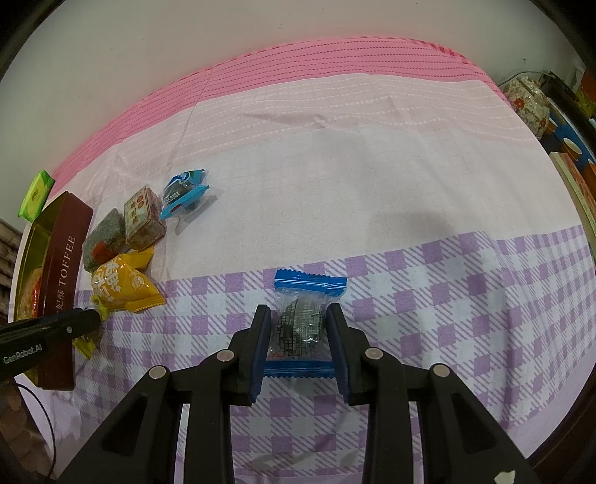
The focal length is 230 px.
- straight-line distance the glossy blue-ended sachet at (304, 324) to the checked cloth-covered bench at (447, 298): 3.4in
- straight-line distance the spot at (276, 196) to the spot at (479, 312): 6.1in
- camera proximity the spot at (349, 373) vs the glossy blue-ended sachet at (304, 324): The spot at (349, 373)
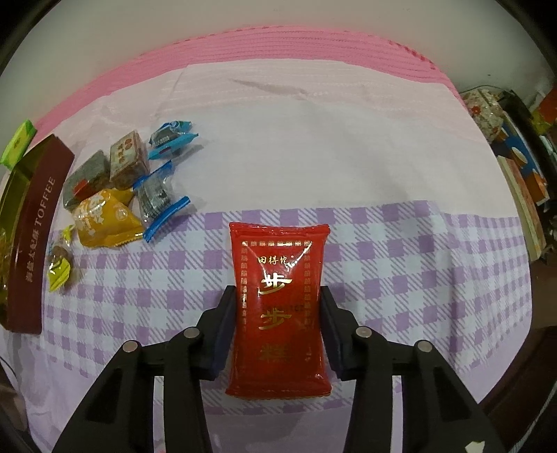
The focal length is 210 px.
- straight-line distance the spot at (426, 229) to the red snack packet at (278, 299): 4.6in
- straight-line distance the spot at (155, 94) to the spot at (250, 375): 11.9in
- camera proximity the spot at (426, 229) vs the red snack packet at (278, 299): The red snack packet at (278, 299)
